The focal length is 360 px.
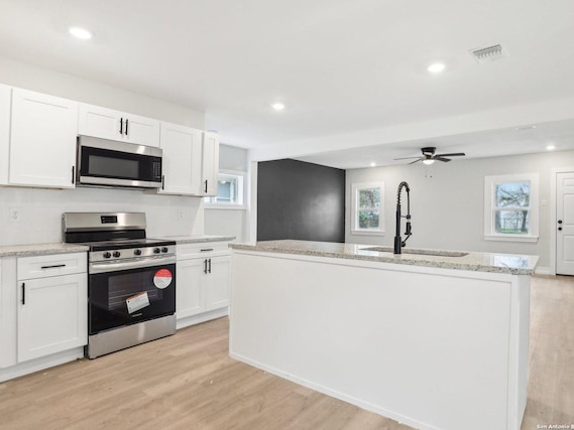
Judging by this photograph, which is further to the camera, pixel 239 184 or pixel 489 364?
pixel 239 184

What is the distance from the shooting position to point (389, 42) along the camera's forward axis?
2.63 m

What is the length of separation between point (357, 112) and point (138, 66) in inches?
96.7

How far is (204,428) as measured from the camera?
196 centimetres

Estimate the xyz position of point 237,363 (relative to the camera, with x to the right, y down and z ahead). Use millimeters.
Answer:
(-379, 1144, 2804)

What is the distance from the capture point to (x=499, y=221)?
7.13 m

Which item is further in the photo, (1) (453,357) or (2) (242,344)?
(2) (242,344)

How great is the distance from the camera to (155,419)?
2049mm

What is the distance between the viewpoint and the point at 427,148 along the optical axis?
6.08 m

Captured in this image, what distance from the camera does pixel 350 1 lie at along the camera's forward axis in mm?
2149

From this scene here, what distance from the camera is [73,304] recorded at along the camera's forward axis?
9.29 ft

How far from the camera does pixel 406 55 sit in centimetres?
284

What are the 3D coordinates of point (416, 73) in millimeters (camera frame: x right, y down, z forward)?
(1149, -1264, 3169)

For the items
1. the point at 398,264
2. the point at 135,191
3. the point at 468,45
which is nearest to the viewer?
the point at 398,264

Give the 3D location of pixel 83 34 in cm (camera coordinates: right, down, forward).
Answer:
(-144, -127, 261)

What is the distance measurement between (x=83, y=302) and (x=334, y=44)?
277 cm

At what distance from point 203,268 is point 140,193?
1.03 meters

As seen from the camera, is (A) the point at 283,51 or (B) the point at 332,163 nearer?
(A) the point at 283,51

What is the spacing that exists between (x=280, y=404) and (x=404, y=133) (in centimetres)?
392

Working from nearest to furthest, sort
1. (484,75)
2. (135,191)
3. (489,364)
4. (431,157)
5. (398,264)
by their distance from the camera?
(489,364), (398,264), (484,75), (135,191), (431,157)

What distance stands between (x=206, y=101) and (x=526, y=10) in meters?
3.03

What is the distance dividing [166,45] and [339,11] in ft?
4.38

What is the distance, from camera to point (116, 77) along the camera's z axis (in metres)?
3.38
